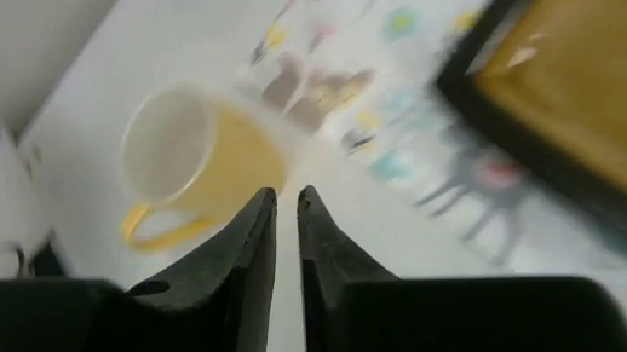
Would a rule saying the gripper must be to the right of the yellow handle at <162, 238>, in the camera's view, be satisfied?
Yes
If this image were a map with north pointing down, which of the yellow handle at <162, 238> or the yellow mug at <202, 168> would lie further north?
The yellow handle
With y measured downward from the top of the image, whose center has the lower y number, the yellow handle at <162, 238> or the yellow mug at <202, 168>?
The yellow mug
